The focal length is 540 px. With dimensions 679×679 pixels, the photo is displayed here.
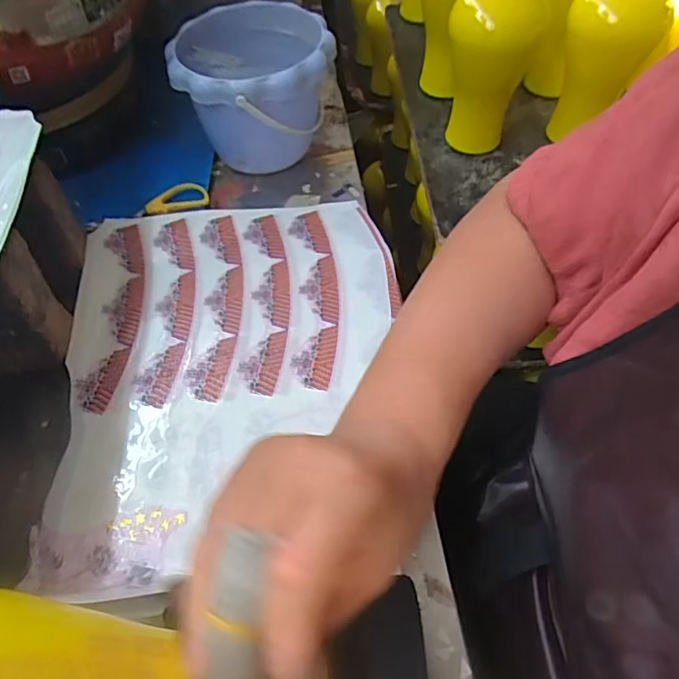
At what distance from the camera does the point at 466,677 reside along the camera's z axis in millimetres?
307

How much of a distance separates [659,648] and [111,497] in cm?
33.3

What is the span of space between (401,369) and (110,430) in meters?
0.244

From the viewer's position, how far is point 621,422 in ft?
0.769

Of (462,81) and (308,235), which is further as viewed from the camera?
(462,81)

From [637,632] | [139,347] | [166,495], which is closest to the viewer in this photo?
[637,632]

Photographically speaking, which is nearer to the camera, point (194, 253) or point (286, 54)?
point (194, 253)

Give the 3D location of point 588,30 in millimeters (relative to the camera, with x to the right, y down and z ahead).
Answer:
(265, -330, 624)

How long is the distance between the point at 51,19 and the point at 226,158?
0.638 feet

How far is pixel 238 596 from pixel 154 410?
0.261 meters

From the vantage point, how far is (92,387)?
43.1 centimetres

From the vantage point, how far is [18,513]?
1.227 feet

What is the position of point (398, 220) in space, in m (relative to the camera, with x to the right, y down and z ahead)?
(0.129, -0.261, 1.237)

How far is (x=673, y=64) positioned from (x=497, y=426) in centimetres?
29.7

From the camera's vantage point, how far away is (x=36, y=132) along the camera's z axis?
41.6cm

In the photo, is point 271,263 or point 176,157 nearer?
point 271,263

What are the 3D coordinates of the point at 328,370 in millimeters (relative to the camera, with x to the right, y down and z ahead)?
(-10, 26, 437)

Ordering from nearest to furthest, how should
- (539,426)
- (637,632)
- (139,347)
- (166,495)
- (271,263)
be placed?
(637,632) → (539,426) → (166,495) → (139,347) → (271,263)

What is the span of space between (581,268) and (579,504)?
0.436 feet

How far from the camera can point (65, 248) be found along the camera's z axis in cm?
45.5

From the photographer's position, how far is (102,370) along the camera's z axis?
442mm

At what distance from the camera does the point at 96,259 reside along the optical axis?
504mm

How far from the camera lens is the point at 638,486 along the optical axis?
8.77 inches
